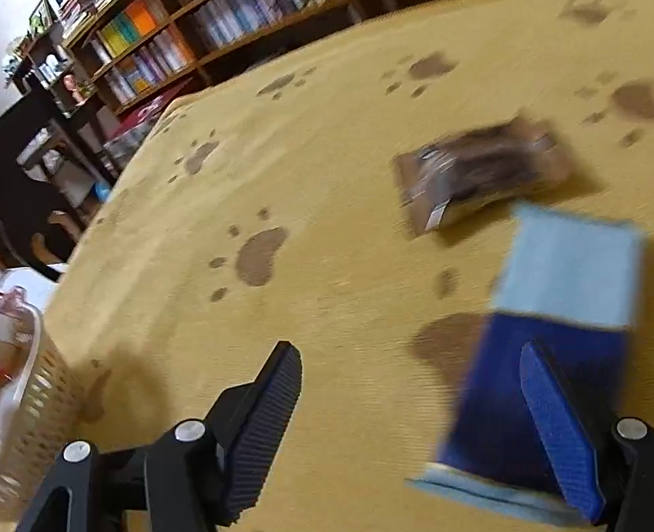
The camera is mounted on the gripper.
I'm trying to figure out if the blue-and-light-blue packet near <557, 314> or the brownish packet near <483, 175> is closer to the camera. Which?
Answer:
the blue-and-light-blue packet
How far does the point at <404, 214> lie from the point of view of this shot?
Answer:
8.4 in
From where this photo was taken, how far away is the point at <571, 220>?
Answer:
6.0 in
